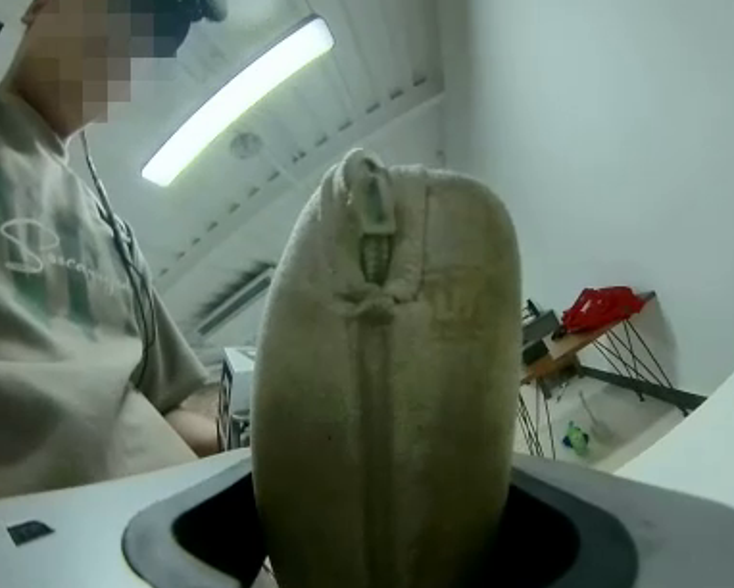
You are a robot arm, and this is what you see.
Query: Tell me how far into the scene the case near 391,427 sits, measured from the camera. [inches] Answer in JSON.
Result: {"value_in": 2.7}
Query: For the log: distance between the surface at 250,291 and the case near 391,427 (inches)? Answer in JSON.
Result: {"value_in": 149.2}
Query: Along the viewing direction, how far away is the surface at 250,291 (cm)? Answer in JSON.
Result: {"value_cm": 355.1}
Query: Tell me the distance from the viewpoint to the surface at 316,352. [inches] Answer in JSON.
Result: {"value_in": 2.9}
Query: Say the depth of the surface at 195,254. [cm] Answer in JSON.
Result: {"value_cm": 260.3}
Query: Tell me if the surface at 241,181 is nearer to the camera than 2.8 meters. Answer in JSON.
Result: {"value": true}
